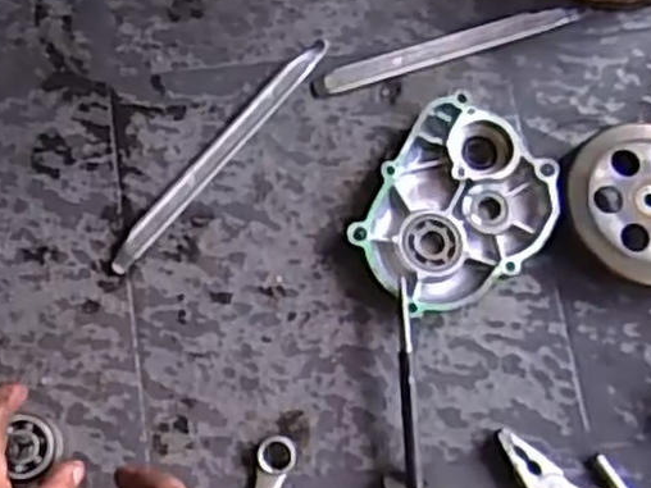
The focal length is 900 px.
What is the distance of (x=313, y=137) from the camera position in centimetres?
66.2

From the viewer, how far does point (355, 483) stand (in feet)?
2.010

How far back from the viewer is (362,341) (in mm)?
634

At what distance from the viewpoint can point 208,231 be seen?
0.631m

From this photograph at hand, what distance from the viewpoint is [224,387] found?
61.0 centimetres

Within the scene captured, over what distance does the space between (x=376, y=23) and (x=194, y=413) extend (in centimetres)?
32.0

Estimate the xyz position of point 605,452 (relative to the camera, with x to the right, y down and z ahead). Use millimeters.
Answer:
(181, 138, 643)

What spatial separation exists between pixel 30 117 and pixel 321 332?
25.8 centimetres

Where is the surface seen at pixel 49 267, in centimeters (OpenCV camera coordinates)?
(-19.3, 1.6, 60.6)

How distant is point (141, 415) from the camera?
0.596 metres

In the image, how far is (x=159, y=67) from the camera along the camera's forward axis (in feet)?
2.142

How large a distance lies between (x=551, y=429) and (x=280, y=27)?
1.123ft

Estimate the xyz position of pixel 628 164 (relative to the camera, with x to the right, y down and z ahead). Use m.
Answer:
(0.204, -0.056, 0.666)

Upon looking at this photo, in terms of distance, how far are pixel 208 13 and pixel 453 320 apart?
0.939ft

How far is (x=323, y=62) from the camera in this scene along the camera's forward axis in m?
0.675

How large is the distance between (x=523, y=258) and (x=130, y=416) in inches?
11.36

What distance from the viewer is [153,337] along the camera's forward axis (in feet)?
1.998
